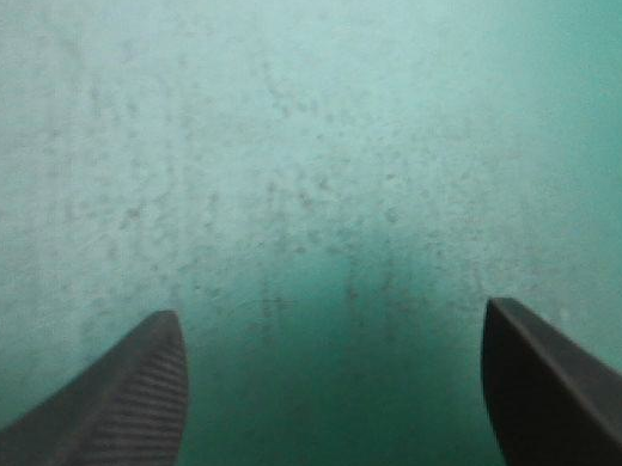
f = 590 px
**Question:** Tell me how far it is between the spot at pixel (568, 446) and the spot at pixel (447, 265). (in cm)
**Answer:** approximately 29.1 centimeters

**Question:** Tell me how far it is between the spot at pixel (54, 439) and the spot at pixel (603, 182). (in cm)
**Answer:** approximately 46.4 centimeters

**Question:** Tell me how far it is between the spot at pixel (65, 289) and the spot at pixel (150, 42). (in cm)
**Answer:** approximately 13.2 centimeters

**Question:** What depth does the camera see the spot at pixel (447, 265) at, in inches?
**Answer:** approximately 14.6 inches

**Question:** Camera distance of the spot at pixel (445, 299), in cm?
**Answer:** approximately 36.5 centimeters

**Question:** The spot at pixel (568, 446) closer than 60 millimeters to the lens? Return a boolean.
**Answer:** false

